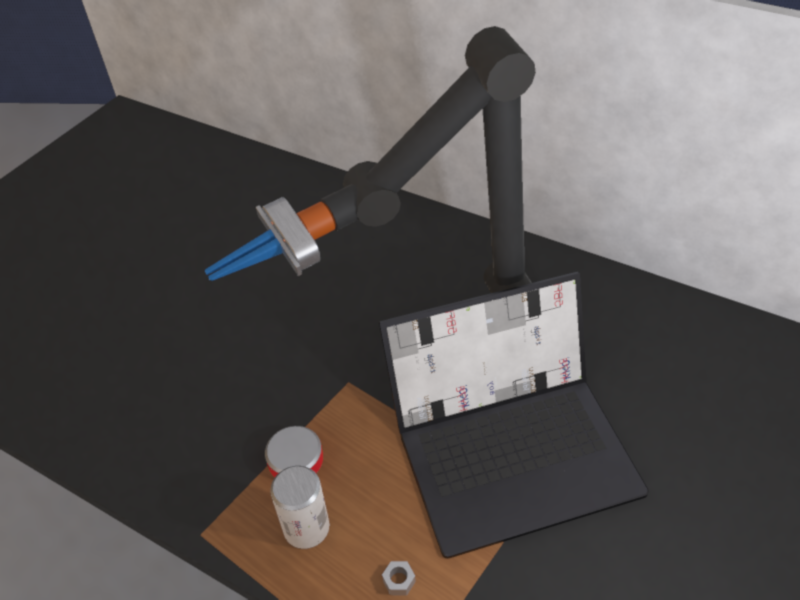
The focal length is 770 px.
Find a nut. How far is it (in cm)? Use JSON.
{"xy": [395, 569], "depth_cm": 104.9}
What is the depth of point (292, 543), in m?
1.08
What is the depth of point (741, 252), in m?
1.30
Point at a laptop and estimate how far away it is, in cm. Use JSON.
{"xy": [504, 416], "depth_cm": 120.9}
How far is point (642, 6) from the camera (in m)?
1.10
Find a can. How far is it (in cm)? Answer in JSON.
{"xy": [300, 506], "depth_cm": 100.0}
